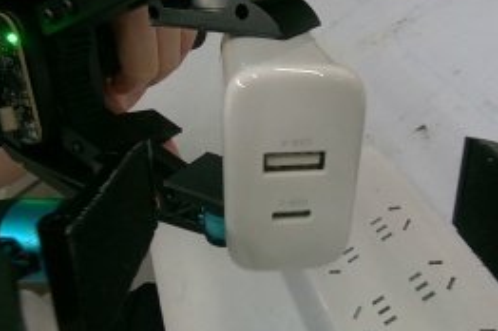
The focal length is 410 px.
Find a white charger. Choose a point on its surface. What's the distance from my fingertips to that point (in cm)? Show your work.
Where the fingertips would meet: pixel (294, 162), depth ≈ 11.2 cm
White charger: pixel (293, 96), depth ≈ 8.8 cm
Ahead = object depth - fingertip depth = 8.8 - 11.2 = -2.4 cm
Right of the fingertips ≈ -0.2 cm
Down from the fingertips ≈ -1.6 cm
Total distance = √(ahead² + right² + down²) = √((-2.4)² + (-0.2)² + (-1.6)²) = 2.9 cm
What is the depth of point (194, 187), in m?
0.131
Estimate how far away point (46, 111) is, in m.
0.147
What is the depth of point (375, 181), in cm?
28.2
